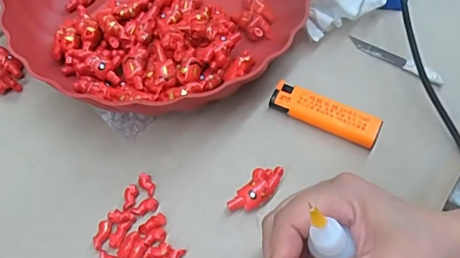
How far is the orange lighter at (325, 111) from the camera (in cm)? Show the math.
Edges: (273, 92), (378, 136)
True size: about 8.5 cm
Apparent size = sqrt((378 - 273)^2 + (136 - 92)^2) = 114 px
Focal length: about 460 px
Distance = focal length * true size / apparent size = 460 * 8.5 / 114 = 34.3 cm
